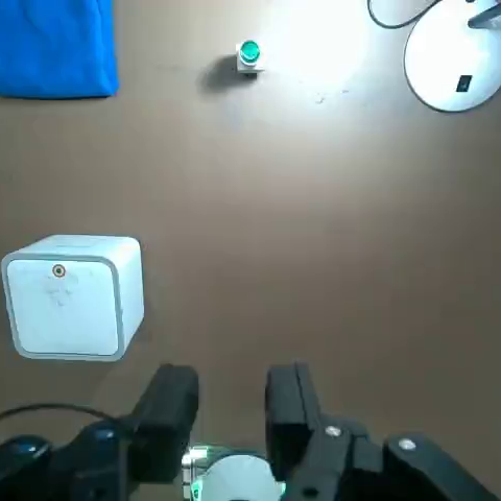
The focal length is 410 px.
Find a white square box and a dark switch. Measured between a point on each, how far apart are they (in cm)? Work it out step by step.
White square box: at (74, 296), depth ≈ 51.1 cm
Dark switch: at (464, 84), depth ≈ 52.9 cm
Difference in the image plane ≈ 57.8 cm
Depth difference = 52.9 − 51.1 = 1.8 cm
Straight-line distance = √(difference in the image plane² + depth difference²) = √(57.8² + 1.8²) = 57.8 cm
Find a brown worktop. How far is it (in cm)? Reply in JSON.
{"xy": [339, 261], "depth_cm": 61.6}
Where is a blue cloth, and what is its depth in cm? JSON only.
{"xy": [36, 44], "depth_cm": 50.6}
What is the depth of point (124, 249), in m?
0.550
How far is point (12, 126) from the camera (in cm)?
56.3
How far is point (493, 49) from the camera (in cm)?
51.8
